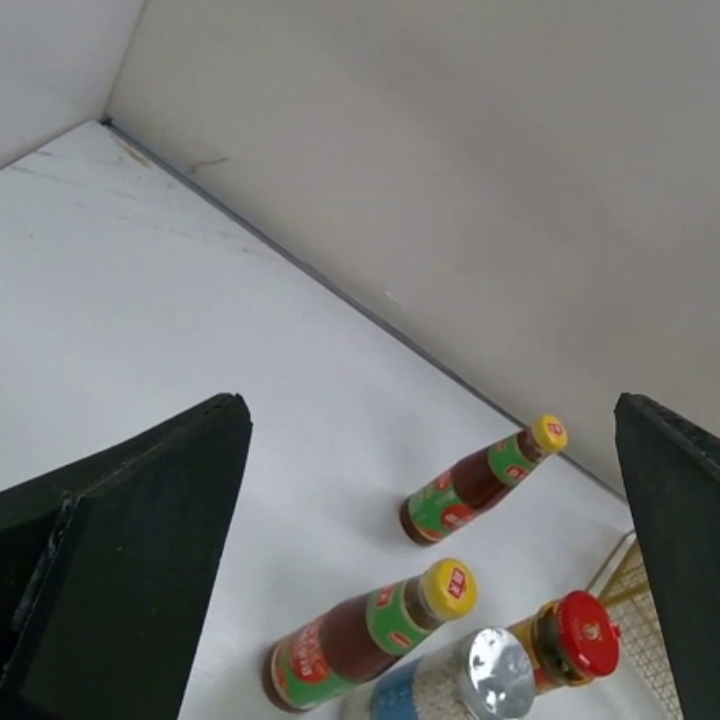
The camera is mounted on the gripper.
<question>Lateral shift needed to align the end effector with the silver-capped jar?</question>
<answer>Right by 2 cm.</answer>
